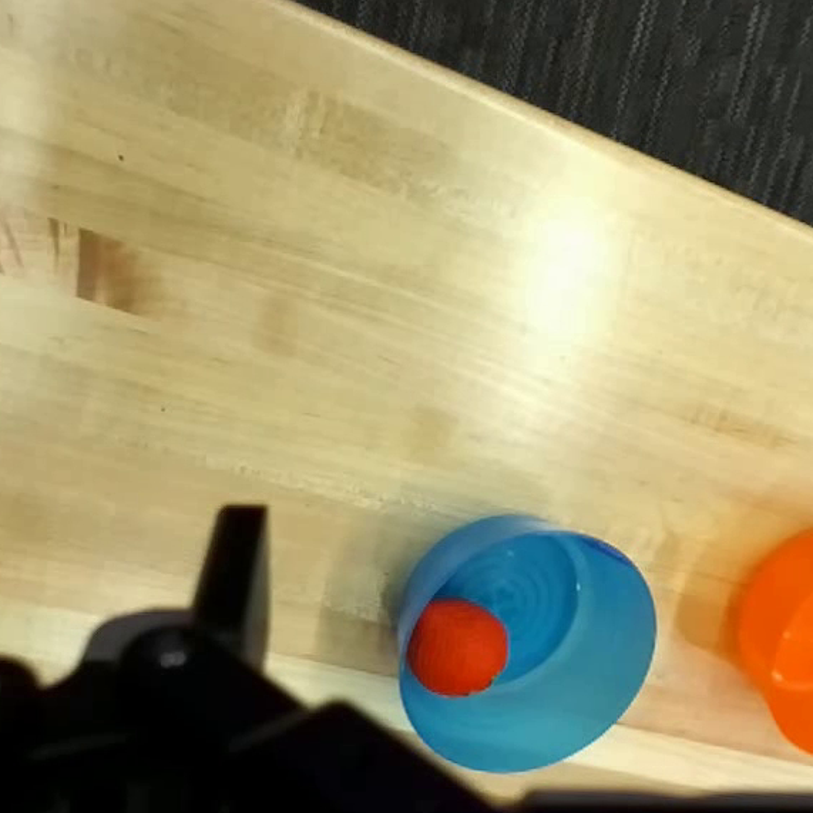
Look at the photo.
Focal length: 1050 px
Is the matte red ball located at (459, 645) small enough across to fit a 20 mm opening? No.
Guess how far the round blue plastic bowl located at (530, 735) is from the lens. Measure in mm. Approximately 489 mm.
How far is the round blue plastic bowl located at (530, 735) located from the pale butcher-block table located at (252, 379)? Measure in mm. Approximately 213 mm.
